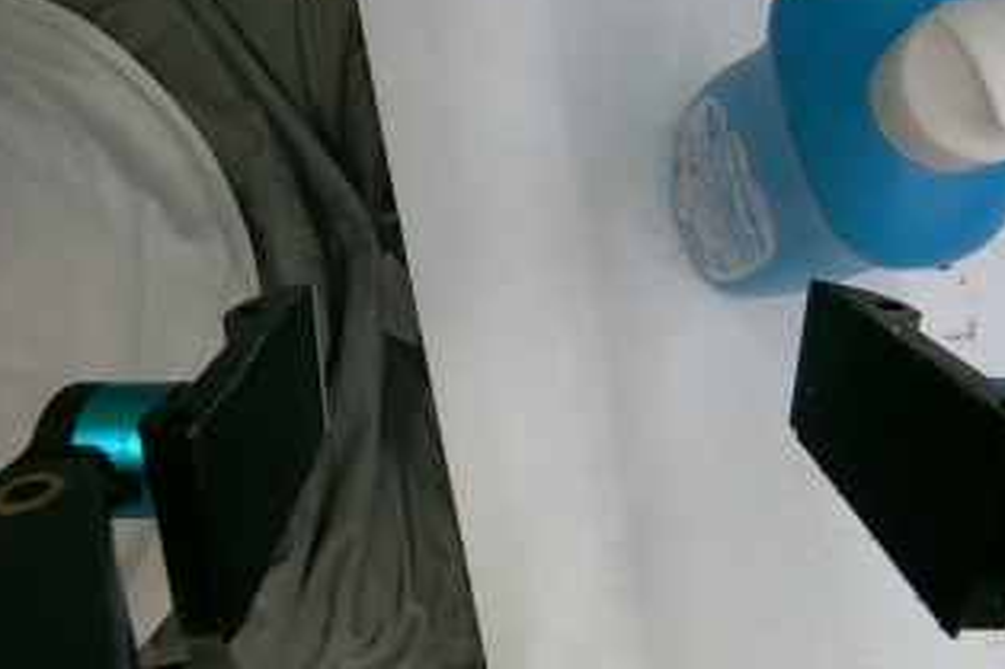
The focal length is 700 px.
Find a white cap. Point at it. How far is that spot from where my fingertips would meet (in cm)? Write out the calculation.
Where the fingertips would meet: at (540, 324), depth ~ 11.2 cm
White cap: at (974, 75), depth ~ 12.5 cm
Ahead = object depth - fingertip depth = 12.5 - 11.2 = 1.3 cm
Right of the fingertips ~ 8.0 cm
Down from the fingertips ~ -4.4 cm
Distance = sqrt(ahead**2 + right**2 + down**2) = sqrt(1.3**2 + 8.0**2 + (-4.4)**2) = 9.2 cm
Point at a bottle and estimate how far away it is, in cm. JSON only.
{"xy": [856, 139], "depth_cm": 16.1}
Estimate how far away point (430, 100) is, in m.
0.333
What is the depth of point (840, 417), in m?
0.094
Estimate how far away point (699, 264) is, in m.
0.304
